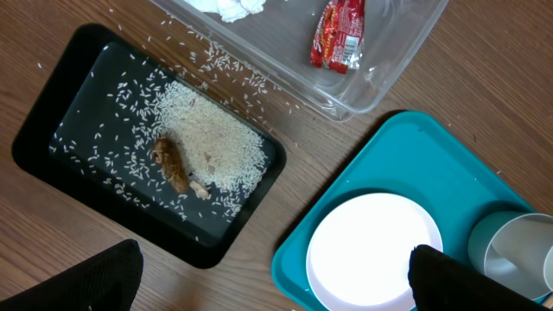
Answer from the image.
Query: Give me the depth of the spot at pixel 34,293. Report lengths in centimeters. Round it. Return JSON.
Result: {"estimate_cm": 6}
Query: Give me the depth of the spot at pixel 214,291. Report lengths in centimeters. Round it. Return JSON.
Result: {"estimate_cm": 39}
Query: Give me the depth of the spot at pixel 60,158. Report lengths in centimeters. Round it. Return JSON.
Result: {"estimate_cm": 35}
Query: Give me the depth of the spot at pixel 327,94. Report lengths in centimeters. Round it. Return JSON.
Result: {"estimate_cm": 36}
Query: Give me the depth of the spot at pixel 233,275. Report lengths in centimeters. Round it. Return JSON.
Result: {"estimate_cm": 39}
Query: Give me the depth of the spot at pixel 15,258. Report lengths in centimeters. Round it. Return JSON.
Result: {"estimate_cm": 37}
